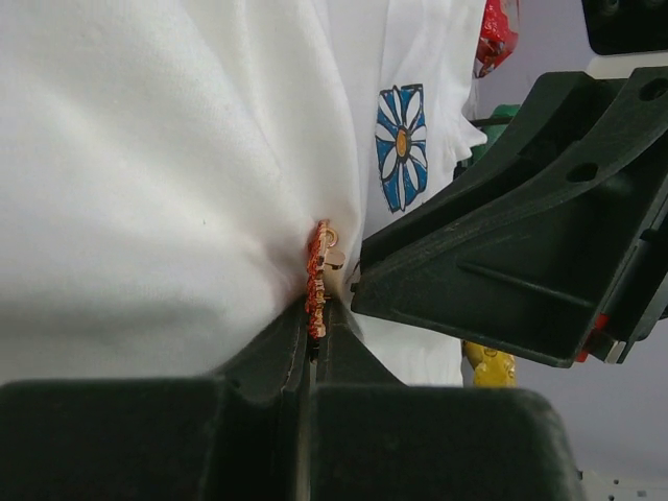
<question>Tell me the distance between the camera and the surface at (461, 136).</question>
<answer>About 406 mm.</answer>
<question>Say which is more distant from the camera: the surface at (446, 260) or the surface at (182, 187).</question>
<answer>The surface at (446, 260).</answer>
<question>What depth does the camera see the surface at (198, 327) at?</question>
<answer>About 96 mm.</answer>
<question>Is the camera more than 96 mm away from the surface at (604, 40)? (yes/no)</question>
<answer>Yes.</answer>
<question>Judging from the image, how far is the surface at (461, 136) from the surface at (198, 327)?</question>
<answer>About 373 mm.</answer>
<question>is the camera less than 50 mm away from the surface at (1, 158)
(yes/no)</question>
<answer>No.</answer>
<question>Can you tell how far the surface at (28, 236) is from the camera?</question>
<answer>About 65 mm.</answer>
